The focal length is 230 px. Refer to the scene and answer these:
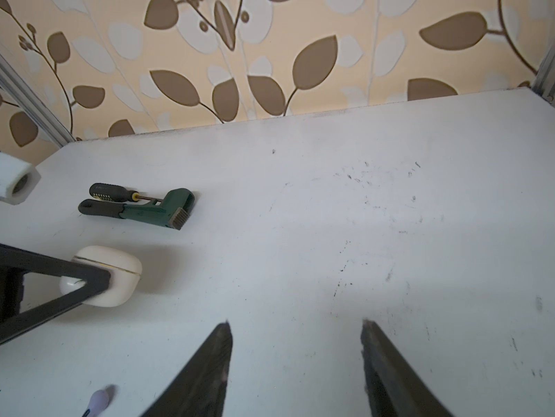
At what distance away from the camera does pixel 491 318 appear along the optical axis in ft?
0.609

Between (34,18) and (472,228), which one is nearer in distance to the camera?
(472,228)

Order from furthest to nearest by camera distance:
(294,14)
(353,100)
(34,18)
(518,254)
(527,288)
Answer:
(34,18) → (353,100) → (294,14) → (518,254) → (527,288)

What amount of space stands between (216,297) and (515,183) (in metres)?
0.379

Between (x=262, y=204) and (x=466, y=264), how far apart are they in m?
0.252

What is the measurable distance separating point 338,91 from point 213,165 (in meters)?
0.299

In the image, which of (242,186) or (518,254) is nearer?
(518,254)

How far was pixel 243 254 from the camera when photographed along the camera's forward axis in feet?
0.968

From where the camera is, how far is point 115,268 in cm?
23.0

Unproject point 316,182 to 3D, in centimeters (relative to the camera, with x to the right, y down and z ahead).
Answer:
(6.1, -3.7, 35.3)

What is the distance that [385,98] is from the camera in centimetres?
47.6

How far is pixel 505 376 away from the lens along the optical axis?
0.161 m

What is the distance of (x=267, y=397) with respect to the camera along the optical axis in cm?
19.2

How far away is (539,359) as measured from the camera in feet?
0.529

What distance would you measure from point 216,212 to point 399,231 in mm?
253

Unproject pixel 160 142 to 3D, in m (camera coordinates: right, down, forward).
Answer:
(-0.287, -0.152, 0.593)

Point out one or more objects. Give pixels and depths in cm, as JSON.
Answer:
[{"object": "case", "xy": [113, 274], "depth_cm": 22.7}, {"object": "green pipe wrench", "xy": [156, 211], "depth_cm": 36.3}]

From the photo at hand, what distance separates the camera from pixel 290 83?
498mm
